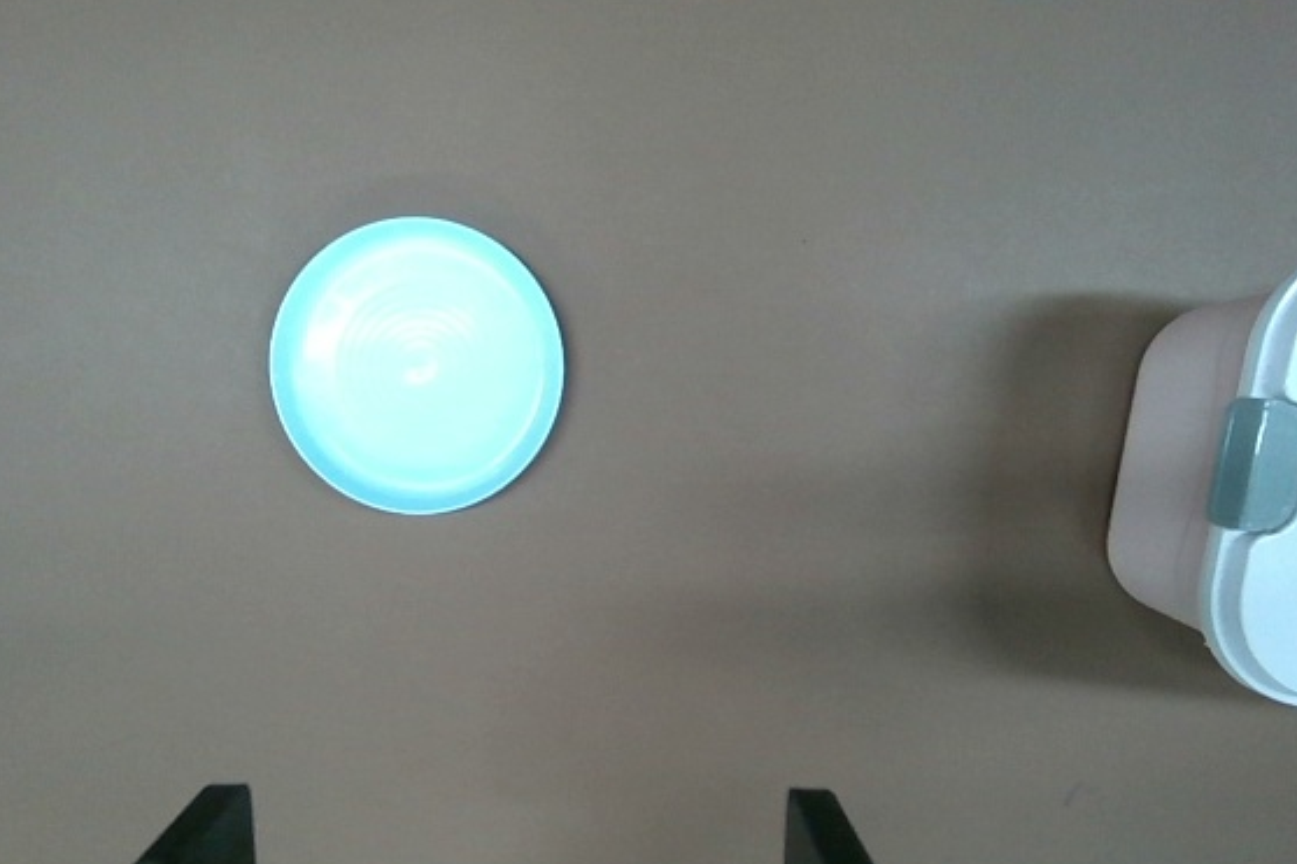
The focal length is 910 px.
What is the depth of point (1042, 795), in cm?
61.9
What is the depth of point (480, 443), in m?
0.587
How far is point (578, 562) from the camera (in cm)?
60.2
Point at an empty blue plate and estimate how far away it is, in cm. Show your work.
Pixel: (417, 364)
Edges: (268, 366), (564, 366)
Size in the image = 564 − 268 = 296 px
Physical size ≈ 18.8 cm
Depth = focal length × physical size ÷ size in the image = 910 × 18.8 ÷ 296 = 57.8 cm
